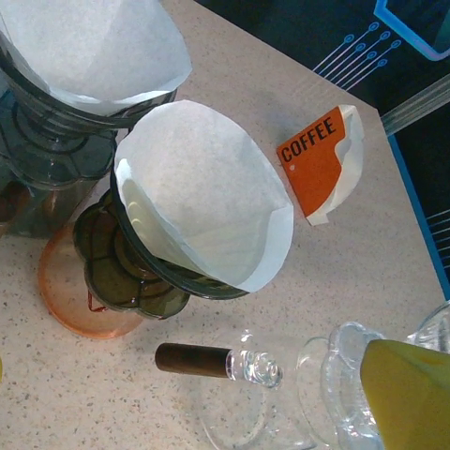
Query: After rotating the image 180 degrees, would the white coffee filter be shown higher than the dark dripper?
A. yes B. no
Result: B
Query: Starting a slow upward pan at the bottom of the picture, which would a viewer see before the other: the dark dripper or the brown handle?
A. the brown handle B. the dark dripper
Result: A
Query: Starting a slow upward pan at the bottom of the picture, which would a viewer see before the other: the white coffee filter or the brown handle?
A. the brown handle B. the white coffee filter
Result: A
